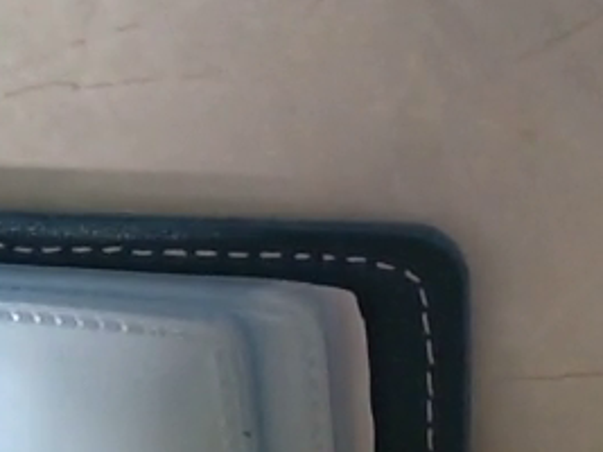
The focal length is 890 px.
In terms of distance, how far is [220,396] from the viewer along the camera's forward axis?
8.1cm

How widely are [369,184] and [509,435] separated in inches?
1.07

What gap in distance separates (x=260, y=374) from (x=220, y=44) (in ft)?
0.09

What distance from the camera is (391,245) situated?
7.7cm

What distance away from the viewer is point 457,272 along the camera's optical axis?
76mm

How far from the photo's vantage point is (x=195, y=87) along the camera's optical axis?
0.08 metres

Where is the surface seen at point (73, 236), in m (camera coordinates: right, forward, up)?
(-0.021, 0.087, -0.001)

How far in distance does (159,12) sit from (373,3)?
0.062ft

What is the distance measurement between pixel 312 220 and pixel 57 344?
27mm

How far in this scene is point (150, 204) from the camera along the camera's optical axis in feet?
0.28

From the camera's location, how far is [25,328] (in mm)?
87

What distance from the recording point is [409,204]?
7.8 centimetres

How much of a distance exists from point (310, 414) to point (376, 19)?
1.34 inches

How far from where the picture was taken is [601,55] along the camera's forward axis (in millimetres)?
69

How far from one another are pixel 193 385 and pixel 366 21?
3.5 centimetres

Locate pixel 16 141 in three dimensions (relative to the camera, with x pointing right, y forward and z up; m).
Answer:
(-0.027, 0.089, 0.008)

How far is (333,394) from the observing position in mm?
77

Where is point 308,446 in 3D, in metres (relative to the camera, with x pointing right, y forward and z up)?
(0.001, 0.079, -0.020)
